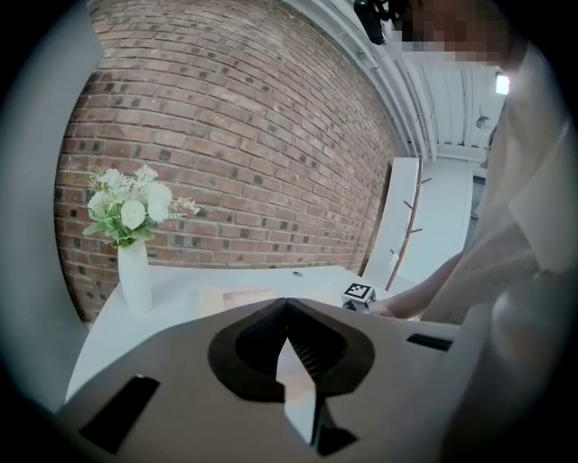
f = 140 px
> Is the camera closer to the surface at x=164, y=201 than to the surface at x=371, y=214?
Yes.
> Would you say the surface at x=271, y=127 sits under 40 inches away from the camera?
Yes.
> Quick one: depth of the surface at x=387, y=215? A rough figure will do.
Around 47 inches.
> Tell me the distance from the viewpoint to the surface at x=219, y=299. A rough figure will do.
Around 12 inches.
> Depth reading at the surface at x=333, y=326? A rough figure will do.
Around 2 inches.
